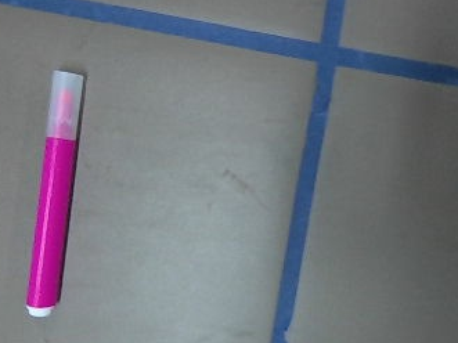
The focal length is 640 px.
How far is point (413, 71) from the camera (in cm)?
34.5
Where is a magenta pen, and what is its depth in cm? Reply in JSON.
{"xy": [60, 155], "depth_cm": 34.3}
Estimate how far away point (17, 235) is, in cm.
35.8
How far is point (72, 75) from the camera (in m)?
0.34
